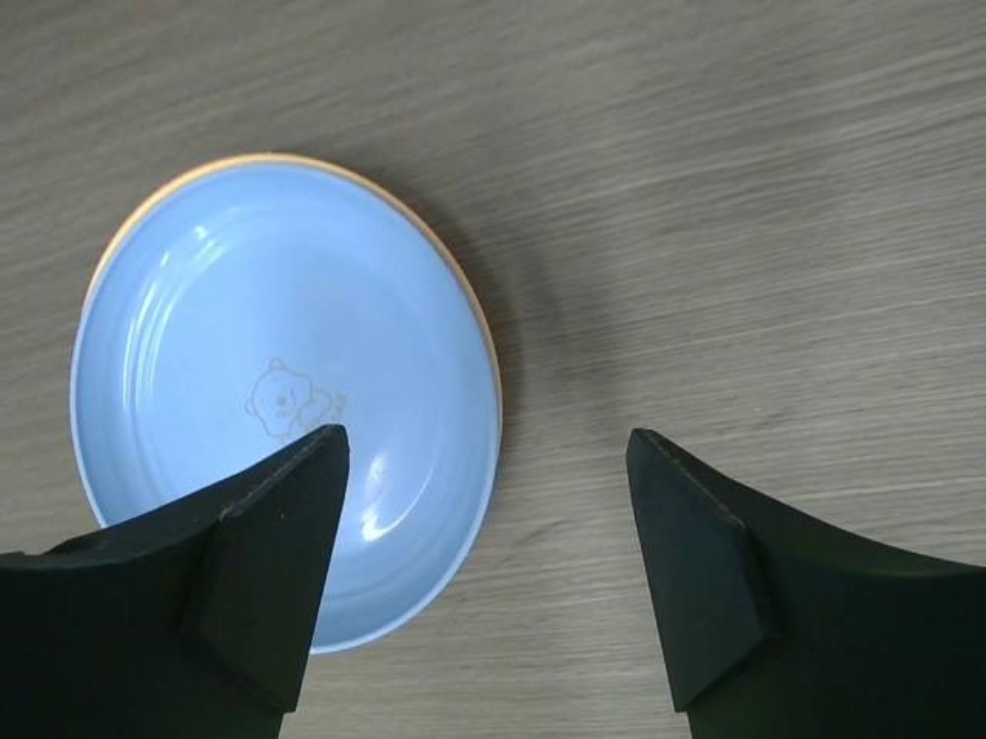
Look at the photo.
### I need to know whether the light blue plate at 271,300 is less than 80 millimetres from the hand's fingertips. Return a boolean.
False

